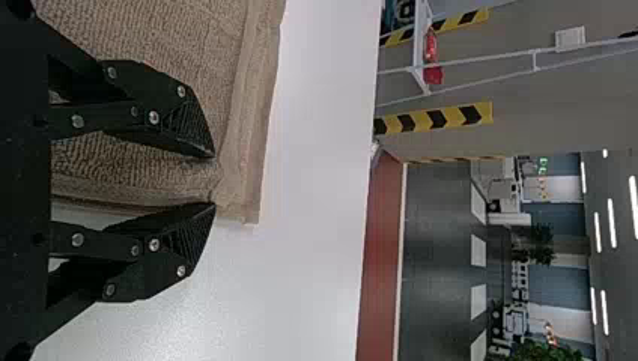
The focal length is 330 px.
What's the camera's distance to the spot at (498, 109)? 1797 millimeters
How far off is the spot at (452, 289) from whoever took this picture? 4449 millimeters
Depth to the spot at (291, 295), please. 271 millimeters
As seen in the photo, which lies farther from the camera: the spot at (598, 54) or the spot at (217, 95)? the spot at (598, 54)
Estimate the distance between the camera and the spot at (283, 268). 265 millimeters
